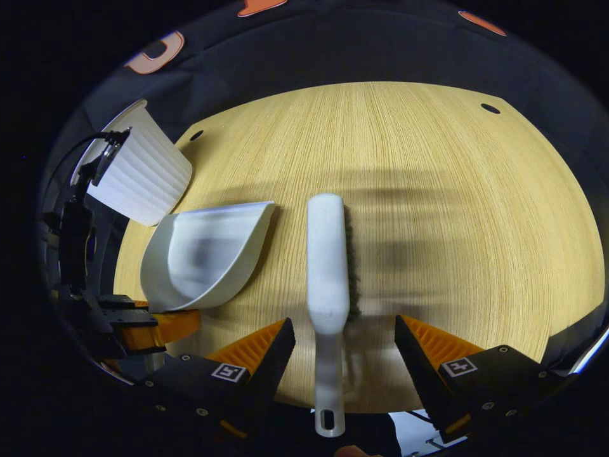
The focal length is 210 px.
Between the spot at pixel (323, 169) and the spot at pixel (224, 190), which is at greater depth? Answer in a sentence. It's the spot at pixel (224, 190).
Between the spot at pixel (293, 221) and the spot at pixel (343, 84), which is at greater depth? Answer in a sentence. It's the spot at pixel (343, 84).
Between the spot at pixel (239, 348) and the spot at pixel (352, 79), which is at greater depth? Answer in a sentence. It's the spot at pixel (352, 79).
